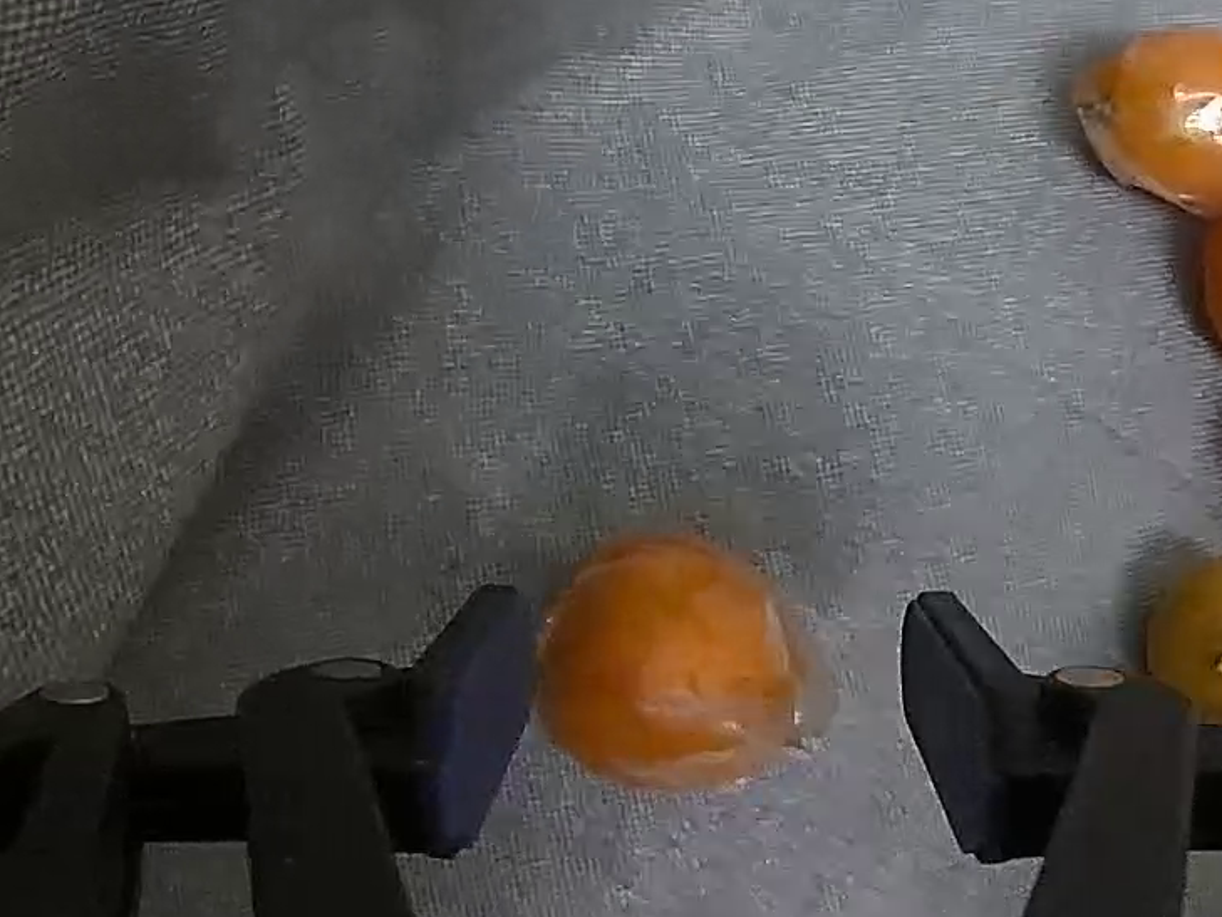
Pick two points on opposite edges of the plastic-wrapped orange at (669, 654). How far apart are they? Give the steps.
Physical size ≈ 3.2 cm
Edge pixels: (669, 535), (669, 790)
Apparent size = 790 − 535 = 255 px
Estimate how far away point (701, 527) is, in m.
0.207
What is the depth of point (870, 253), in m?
0.230
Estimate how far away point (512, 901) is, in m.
0.181
